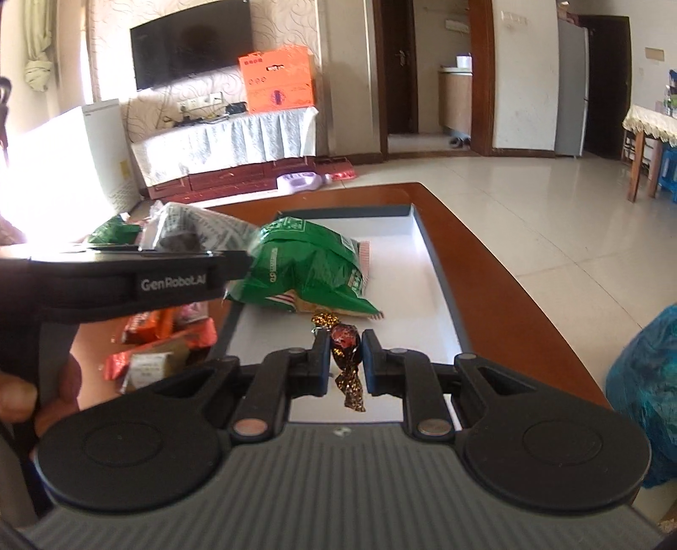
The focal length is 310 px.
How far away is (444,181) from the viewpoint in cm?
193.0

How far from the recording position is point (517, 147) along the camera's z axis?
2502mm

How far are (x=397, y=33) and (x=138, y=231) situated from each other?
12.046 feet

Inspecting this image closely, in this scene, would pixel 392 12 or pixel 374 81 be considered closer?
pixel 374 81

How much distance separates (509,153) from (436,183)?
1.243m

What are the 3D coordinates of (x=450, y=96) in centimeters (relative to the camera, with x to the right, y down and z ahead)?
(118.5, -180.8, 302.3)

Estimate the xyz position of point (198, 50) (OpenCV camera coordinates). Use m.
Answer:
(-1.002, -1.440, 1.650)

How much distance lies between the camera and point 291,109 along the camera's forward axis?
1.678 m

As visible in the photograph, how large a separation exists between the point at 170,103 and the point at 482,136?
2597 mm

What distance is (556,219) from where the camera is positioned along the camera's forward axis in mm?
1418

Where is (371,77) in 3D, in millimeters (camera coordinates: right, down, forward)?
(200, -1319, 2009)

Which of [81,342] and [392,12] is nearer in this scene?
[81,342]

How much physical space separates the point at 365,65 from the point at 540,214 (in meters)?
1.553

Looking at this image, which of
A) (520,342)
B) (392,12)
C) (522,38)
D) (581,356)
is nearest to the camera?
(520,342)

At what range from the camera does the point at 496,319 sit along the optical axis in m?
0.256

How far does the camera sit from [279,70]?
1549 millimetres

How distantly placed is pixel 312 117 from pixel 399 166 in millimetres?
827

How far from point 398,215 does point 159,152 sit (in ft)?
6.189

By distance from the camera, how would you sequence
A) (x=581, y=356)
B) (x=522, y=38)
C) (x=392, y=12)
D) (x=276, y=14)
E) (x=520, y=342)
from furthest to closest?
(x=392, y=12)
(x=522, y=38)
(x=276, y=14)
(x=581, y=356)
(x=520, y=342)

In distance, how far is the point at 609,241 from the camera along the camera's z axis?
3.908 ft

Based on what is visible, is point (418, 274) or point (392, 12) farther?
point (392, 12)

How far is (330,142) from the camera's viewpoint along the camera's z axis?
2228 millimetres

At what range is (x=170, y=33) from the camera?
151.5 centimetres
